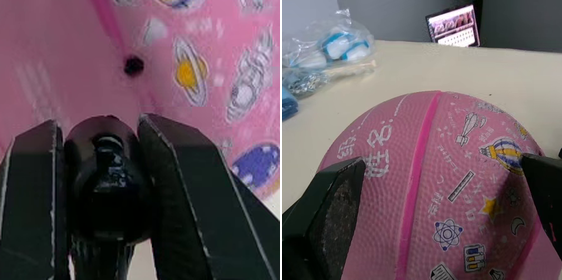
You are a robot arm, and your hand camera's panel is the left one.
- Tell me how far into the scene the spot at pixel (x=219, y=28) sits, measured from the camera. Round it.
- 6 inches
- Say the depth of the spot at pixel (x=99, y=166). Round it.
- 3 inches
- Estimate the distance between the camera and the spot at pixel (x=128, y=5). Round it.
- 6 inches
